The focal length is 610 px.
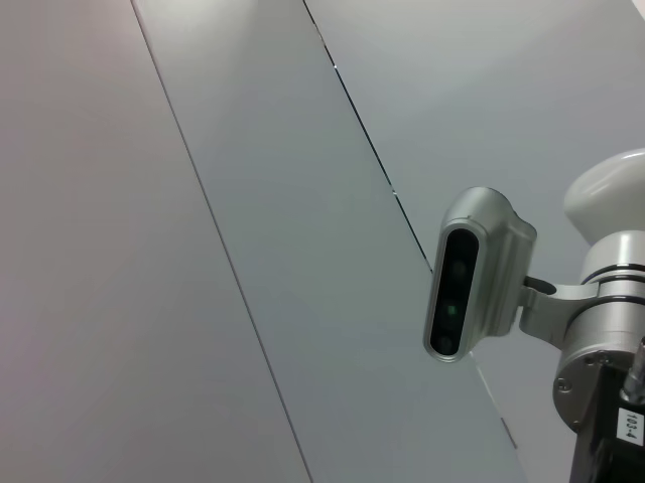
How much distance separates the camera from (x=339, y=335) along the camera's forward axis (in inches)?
28.50

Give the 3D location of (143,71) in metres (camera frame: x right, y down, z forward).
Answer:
(-0.195, -0.195, 0.699)

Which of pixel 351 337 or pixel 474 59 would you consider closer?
pixel 351 337

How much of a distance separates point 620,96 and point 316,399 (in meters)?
0.552

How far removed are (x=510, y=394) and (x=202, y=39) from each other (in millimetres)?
661

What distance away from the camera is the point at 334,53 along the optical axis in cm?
109.8

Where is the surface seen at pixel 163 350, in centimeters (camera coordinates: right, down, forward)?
(-13.1, 9.2, 53.2)

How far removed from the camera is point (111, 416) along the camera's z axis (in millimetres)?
468

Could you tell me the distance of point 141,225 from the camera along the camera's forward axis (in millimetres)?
583

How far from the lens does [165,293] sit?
0.565 metres

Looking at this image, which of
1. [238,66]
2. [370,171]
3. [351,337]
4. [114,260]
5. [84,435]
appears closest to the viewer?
[84,435]

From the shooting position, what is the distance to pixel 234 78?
2.744 ft

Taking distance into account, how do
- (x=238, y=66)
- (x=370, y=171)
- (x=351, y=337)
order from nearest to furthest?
(x=351, y=337), (x=238, y=66), (x=370, y=171)

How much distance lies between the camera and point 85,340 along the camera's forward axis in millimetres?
483

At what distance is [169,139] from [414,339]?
0.418m

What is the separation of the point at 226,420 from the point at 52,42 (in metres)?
0.406

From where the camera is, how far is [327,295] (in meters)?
0.744

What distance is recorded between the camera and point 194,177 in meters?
0.674

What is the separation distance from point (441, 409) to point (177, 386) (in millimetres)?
406

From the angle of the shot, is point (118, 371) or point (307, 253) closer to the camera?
point (118, 371)

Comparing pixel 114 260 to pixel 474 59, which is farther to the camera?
pixel 474 59

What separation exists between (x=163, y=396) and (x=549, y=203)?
1.965 feet

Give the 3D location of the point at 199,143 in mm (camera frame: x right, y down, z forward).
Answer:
(-135, -117, 710)
